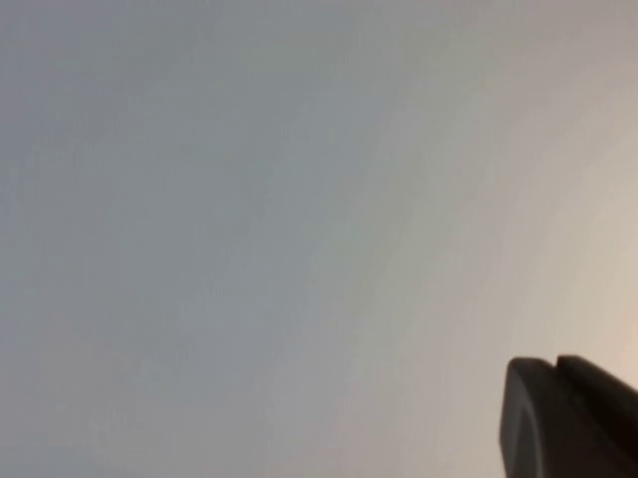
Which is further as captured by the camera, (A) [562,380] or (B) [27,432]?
(B) [27,432]

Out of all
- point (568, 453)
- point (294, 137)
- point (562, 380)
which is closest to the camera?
point (568, 453)

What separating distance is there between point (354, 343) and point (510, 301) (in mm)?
168

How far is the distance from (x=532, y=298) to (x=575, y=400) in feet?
1.852

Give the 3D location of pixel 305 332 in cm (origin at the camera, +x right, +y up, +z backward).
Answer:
(-1.0, -8.6, -60.2)

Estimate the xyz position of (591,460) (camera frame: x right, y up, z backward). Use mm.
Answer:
(35, -27, -77)

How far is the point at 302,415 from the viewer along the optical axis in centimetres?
61.4

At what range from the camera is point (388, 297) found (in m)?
0.609

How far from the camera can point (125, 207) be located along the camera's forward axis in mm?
554

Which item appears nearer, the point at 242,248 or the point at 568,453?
the point at 568,453

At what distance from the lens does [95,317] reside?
0.568 m

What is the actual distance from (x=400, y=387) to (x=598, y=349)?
21.0 centimetres

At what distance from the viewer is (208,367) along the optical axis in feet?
1.944

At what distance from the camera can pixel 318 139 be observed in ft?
1.821

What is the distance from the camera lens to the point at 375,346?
0.613m

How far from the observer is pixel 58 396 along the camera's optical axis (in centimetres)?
56.5

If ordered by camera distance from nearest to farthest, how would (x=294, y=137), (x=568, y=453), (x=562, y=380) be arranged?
(x=568, y=453) → (x=562, y=380) → (x=294, y=137)

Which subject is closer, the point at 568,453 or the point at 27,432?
the point at 568,453

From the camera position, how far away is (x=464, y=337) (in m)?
0.626

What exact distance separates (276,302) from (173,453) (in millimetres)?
180

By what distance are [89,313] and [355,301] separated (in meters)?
0.254

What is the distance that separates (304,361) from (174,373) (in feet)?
0.418

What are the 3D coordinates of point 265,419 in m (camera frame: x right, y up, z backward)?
(-0.050, -0.175, -0.611)
